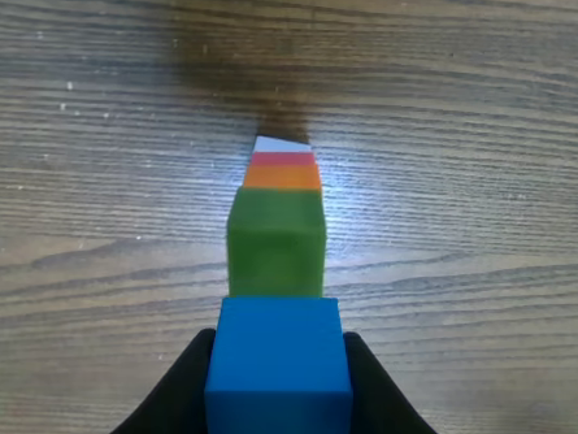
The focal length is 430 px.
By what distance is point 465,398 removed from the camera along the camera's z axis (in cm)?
27.0

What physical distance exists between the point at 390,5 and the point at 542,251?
5.82 inches

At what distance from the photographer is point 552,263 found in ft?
0.754

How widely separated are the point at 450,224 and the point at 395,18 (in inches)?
4.04

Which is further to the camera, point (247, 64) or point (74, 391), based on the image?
point (74, 391)

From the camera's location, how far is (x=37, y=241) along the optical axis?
0.738 feet

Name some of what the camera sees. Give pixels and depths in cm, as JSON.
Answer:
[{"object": "blue cube", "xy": [278, 356], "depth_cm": 7.8}, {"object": "green cube", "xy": [276, 247], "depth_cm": 11.2}]

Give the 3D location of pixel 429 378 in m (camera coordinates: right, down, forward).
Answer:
(0.087, 0.100, 0.263)

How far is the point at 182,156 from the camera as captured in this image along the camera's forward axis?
206mm

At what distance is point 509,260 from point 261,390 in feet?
0.656

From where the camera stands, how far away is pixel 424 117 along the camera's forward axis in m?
0.199

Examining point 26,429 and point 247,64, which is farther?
point 26,429

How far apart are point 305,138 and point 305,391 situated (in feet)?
0.484

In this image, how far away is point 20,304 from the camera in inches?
9.54

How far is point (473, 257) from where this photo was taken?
22.9cm

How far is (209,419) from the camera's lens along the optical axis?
6.6 cm

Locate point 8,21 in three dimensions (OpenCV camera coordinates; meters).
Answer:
(-0.122, -0.085, 0.182)

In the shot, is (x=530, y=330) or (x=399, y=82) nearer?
(x=399, y=82)
